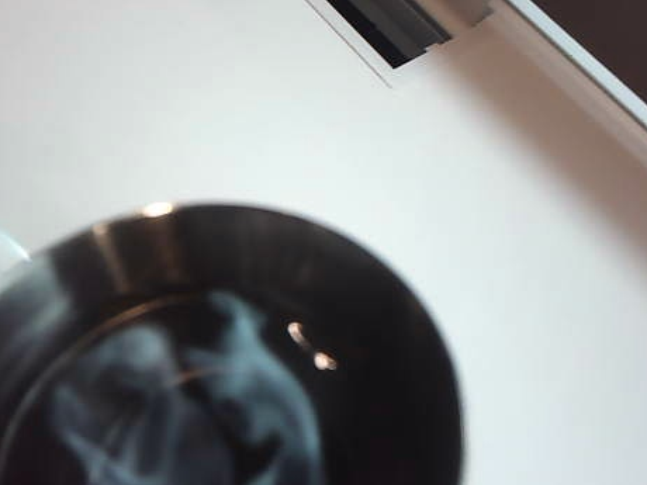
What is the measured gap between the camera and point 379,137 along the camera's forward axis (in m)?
0.438

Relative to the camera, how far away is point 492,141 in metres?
0.463

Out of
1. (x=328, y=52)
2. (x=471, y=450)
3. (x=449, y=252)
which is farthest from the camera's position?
(x=328, y=52)

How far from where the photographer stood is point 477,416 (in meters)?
0.359

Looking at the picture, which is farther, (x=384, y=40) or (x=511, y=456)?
(x=384, y=40)

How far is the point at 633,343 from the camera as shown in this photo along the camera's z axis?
0.409 metres

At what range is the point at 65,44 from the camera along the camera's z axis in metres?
0.410

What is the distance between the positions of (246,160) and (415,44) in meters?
0.177

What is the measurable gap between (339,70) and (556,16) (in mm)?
182

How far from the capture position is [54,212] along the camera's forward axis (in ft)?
1.157

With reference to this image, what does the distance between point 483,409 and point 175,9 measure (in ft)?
1.094

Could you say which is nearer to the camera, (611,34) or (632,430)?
(632,430)

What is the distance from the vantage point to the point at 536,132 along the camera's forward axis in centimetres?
47.8

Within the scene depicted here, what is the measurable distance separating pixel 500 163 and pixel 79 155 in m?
0.280

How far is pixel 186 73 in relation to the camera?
16.65 inches

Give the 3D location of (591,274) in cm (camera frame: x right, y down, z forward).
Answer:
(17.7, 2.1, 42.7)

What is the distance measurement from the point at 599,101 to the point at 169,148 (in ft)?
1.110

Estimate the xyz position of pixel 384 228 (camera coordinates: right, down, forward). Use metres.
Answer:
(0.039, -0.009, 0.403)

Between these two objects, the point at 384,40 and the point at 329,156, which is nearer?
the point at 329,156

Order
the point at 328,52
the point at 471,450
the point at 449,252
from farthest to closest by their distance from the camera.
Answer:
1. the point at 328,52
2. the point at 449,252
3. the point at 471,450

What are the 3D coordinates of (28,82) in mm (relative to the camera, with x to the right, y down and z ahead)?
(-180, -98, 389)

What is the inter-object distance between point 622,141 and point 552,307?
0.559 ft

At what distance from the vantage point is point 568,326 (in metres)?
0.403
